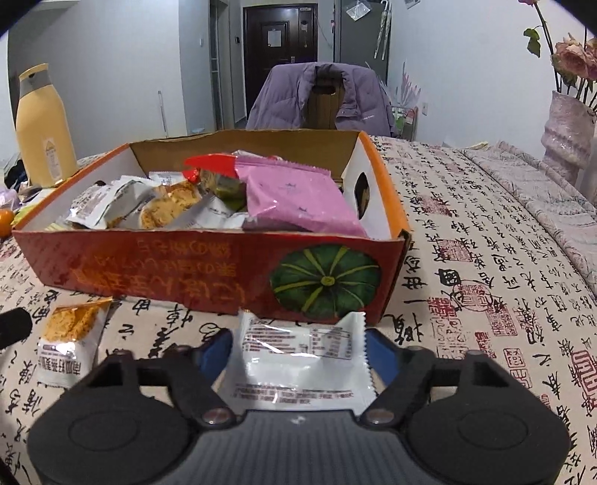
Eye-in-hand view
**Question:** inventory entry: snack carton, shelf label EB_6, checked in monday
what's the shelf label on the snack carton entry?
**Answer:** the shelf label is EB_6.

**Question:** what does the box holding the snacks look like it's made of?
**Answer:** it looks like it's made of printed cardboard.

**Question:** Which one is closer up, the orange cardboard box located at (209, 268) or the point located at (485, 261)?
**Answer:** the orange cardboard box

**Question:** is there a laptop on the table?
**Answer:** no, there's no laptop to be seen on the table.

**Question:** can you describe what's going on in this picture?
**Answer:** a gripper is reaching toward a white packet on a table covered with a cloth printed with chinese characters. behind the packet is an open box full of wrapped snacks, with a yellow jug on one side and a vase of flowers on the other. further back there's a chair with a purple jacket over it and a dark door.

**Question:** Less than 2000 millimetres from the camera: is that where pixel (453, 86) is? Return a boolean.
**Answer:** true

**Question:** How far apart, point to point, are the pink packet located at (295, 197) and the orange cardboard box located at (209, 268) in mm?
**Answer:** approximately 61 millimetres

